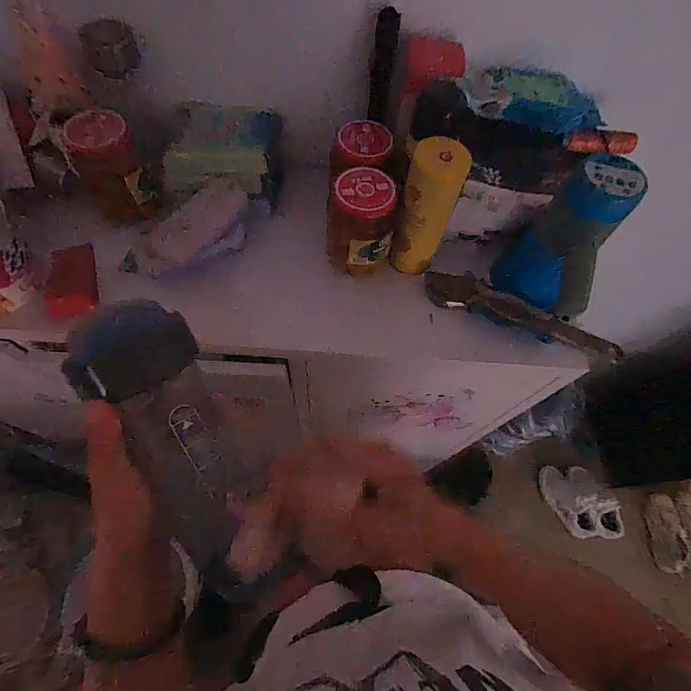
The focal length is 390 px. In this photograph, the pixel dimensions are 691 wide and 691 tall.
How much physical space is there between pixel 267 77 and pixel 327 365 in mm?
453

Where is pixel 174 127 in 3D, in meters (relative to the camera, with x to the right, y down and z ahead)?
(-0.247, -0.314, 0.563)

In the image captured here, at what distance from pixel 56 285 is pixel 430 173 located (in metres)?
0.523

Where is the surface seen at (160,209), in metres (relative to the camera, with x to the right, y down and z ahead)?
(-0.273, -0.201, 0.575)

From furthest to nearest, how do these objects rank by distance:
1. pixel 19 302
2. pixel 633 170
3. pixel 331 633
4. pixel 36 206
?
pixel 36 206
pixel 19 302
pixel 633 170
pixel 331 633

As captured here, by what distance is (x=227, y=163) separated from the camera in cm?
59.2

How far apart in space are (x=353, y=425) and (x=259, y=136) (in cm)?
51.2

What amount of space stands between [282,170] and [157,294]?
0.891 ft

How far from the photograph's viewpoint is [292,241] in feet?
2.128

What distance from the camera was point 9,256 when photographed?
0.505 metres

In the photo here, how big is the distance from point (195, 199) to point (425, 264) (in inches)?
14.15

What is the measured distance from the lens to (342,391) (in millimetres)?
719

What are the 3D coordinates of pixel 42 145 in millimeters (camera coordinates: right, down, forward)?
(-447, -296, 576)

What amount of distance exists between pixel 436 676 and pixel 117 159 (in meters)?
0.671

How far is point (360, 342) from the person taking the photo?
68.1cm

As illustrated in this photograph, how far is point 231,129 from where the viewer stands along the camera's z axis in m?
0.581

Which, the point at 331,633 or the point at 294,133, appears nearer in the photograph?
the point at 331,633

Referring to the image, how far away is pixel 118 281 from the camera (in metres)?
0.554

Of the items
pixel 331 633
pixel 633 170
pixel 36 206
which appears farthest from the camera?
pixel 36 206

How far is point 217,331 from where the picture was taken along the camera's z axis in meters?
0.619

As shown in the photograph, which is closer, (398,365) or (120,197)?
(120,197)

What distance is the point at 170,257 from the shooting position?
583mm

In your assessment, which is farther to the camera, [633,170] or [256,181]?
[256,181]
